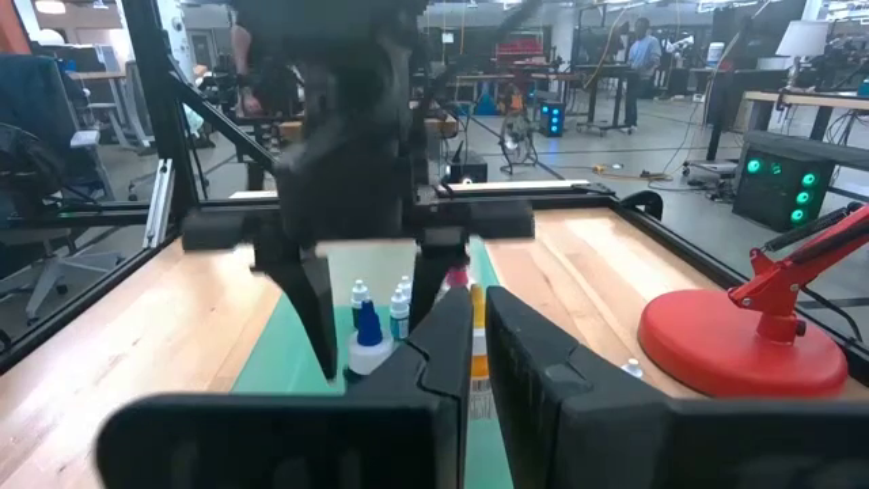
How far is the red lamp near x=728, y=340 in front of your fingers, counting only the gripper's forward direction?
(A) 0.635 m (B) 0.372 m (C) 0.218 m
C
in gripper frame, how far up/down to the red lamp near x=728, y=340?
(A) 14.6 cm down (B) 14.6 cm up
A
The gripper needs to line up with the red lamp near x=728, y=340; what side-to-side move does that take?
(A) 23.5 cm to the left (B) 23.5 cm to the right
B
